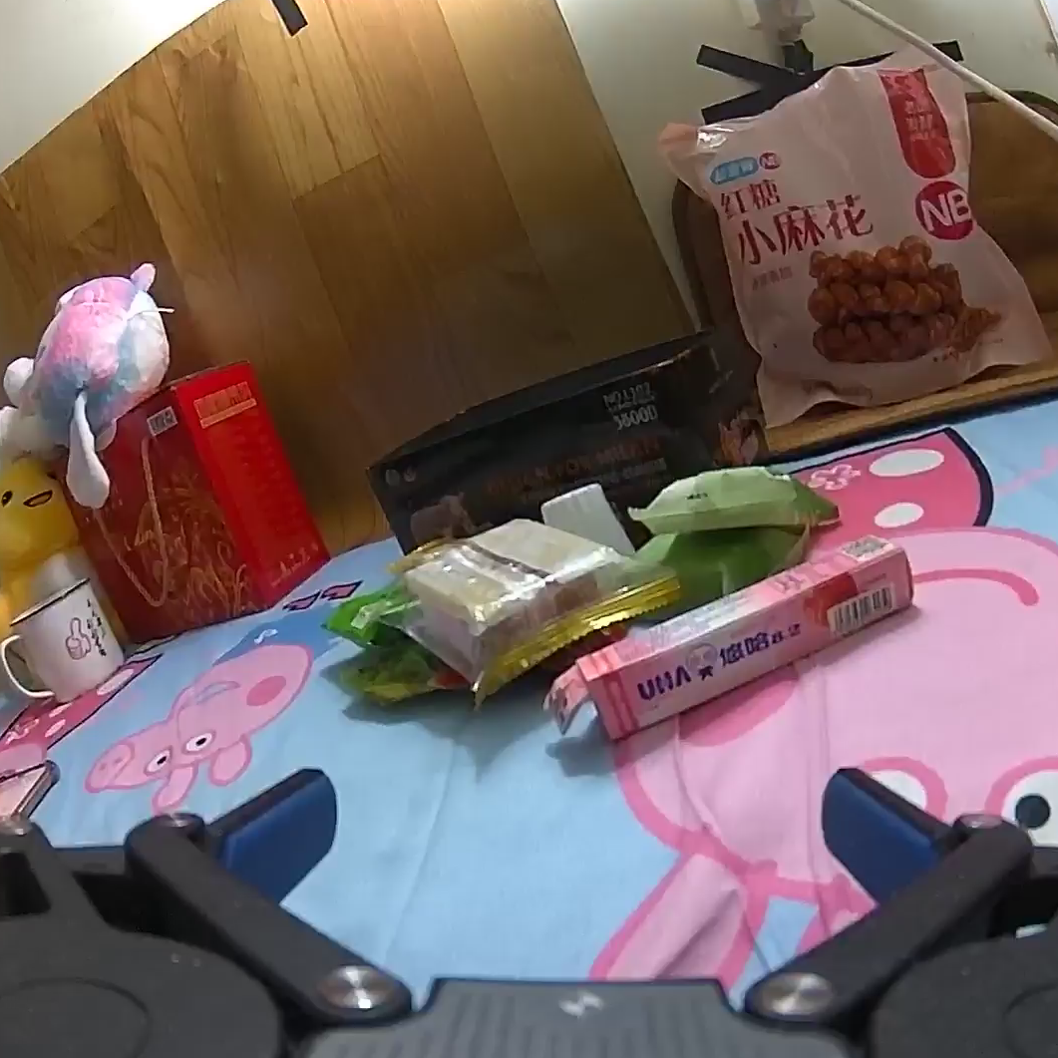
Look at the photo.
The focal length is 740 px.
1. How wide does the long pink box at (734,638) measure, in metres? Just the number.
0.029
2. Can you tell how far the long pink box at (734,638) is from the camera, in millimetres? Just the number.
230
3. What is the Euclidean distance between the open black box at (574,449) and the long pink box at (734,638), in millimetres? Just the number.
164
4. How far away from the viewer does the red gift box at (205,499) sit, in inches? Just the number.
20.7
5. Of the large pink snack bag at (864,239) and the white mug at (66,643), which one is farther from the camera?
white mug
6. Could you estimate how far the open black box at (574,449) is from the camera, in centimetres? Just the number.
36.0
